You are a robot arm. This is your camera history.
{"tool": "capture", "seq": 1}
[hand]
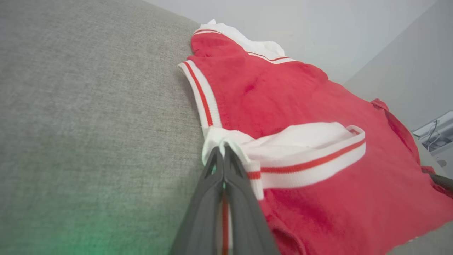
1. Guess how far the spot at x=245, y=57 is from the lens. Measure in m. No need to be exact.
0.18 m
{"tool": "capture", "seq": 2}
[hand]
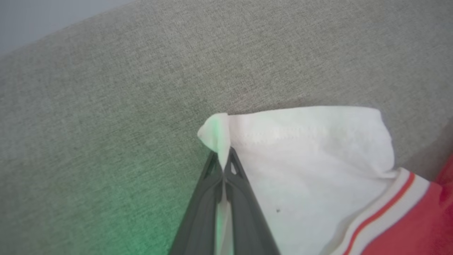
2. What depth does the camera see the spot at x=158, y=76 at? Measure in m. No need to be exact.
0.10 m
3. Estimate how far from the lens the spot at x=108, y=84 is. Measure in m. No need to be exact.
0.09 m
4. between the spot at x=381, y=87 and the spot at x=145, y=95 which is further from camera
The spot at x=381, y=87
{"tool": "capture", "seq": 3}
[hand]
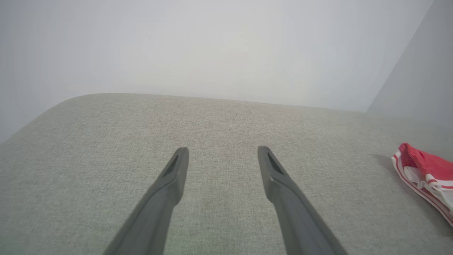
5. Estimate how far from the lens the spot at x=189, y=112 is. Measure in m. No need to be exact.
0.34 m
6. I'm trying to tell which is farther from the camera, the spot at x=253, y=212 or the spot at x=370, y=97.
The spot at x=370, y=97
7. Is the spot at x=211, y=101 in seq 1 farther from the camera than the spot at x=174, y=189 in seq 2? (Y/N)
Y
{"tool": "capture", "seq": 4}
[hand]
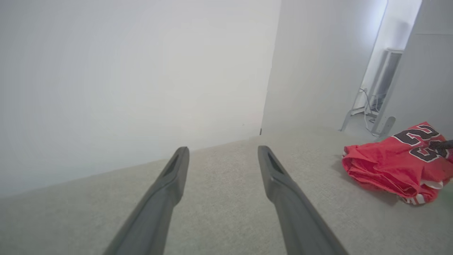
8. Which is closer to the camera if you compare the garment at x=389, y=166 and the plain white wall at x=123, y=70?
The garment
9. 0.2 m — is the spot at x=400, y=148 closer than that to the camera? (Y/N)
N
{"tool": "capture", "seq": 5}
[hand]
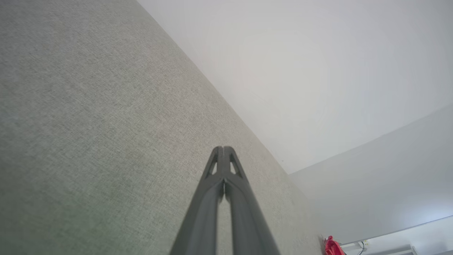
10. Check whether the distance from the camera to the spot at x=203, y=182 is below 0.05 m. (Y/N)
N
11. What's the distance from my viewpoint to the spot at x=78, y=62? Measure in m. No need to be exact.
0.18 m
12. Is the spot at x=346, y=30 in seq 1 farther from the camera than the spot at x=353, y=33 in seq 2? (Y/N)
Y
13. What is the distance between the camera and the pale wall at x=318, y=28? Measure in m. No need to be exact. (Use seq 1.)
0.48 m
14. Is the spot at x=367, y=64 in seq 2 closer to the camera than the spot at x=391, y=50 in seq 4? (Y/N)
Y
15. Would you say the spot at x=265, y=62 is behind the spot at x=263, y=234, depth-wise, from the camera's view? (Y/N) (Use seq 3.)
Y
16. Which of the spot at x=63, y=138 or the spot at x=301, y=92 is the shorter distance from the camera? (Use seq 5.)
The spot at x=63, y=138
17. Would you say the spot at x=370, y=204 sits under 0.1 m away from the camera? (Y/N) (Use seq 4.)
N
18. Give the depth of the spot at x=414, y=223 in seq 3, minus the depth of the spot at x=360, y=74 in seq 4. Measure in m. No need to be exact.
-0.94 m
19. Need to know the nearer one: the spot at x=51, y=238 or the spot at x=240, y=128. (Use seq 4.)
The spot at x=51, y=238
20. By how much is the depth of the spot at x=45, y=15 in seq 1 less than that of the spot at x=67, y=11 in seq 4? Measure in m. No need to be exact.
0.19 m
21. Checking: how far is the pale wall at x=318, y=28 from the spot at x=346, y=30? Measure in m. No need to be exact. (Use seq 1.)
0.09 m
